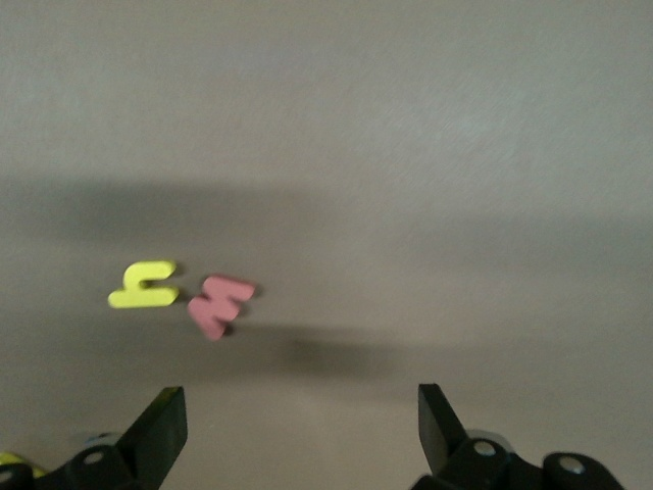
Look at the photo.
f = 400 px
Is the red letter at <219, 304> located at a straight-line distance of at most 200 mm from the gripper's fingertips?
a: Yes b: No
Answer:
a
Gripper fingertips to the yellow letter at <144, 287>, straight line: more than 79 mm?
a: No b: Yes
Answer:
b
